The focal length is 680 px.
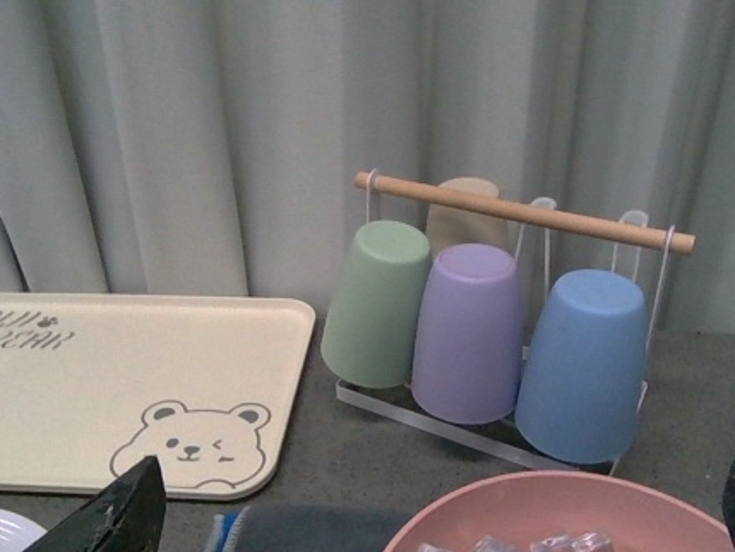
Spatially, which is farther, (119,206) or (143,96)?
(119,206)

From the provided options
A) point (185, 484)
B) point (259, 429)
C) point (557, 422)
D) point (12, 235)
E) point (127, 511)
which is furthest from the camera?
point (12, 235)

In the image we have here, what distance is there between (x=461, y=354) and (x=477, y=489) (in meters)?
0.11

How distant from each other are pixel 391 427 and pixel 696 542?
25.9cm

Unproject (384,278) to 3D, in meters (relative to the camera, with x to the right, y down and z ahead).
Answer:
(0.011, 0.002, 0.456)

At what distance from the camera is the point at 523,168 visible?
607 millimetres

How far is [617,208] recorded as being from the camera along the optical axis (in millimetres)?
637

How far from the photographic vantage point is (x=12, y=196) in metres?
0.64

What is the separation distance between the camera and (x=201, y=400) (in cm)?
57.2

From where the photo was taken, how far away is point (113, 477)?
493 mm

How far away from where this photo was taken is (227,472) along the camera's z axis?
1.621ft

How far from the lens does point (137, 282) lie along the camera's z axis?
71.0 cm

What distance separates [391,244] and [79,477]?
28.6 cm

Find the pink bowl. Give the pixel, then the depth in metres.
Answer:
(494, 528), 0.348 metres

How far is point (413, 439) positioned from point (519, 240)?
17.5 cm

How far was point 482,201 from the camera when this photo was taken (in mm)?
521

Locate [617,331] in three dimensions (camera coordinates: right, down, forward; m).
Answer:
(0.143, 0.032, 0.386)

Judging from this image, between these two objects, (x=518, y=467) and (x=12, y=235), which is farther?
(x=12, y=235)
